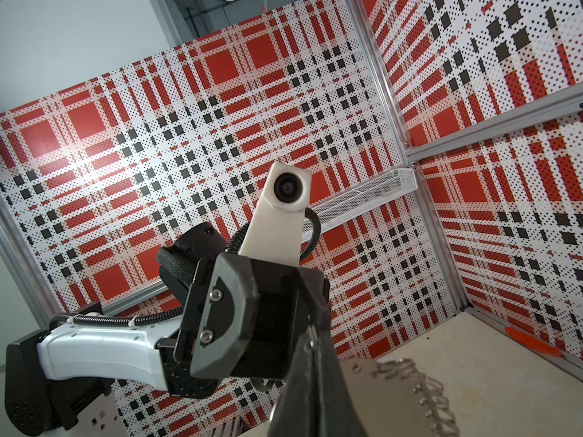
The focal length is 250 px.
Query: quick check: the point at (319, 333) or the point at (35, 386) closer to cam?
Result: The point at (319, 333) is closer.
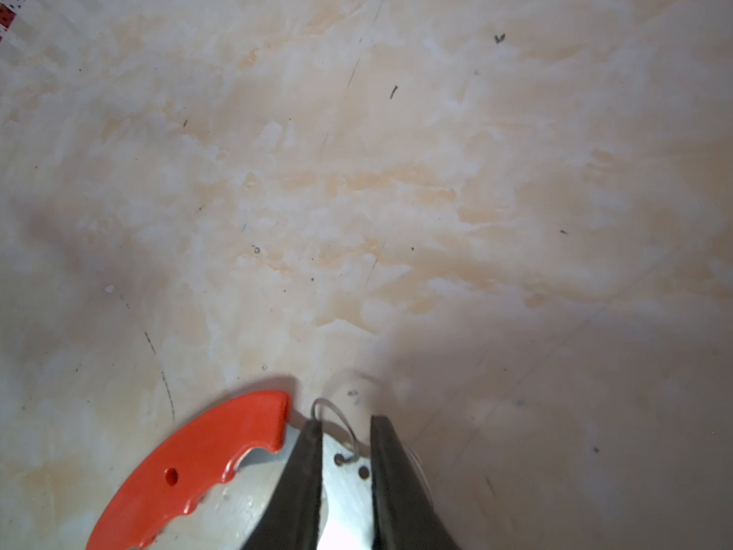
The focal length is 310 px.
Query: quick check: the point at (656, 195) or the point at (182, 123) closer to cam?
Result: The point at (656, 195) is closer.
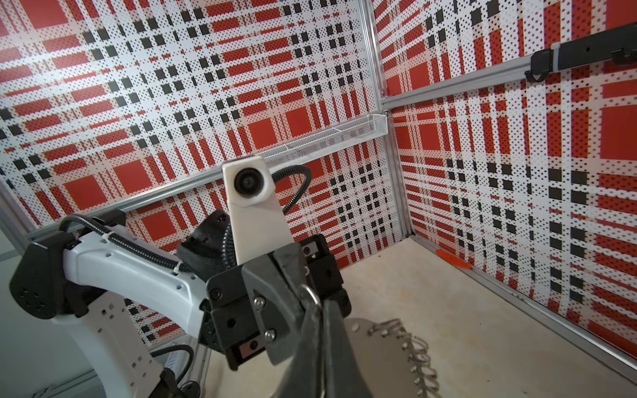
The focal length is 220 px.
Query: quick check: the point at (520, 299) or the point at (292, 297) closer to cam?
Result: The point at (292, 297) is closer.
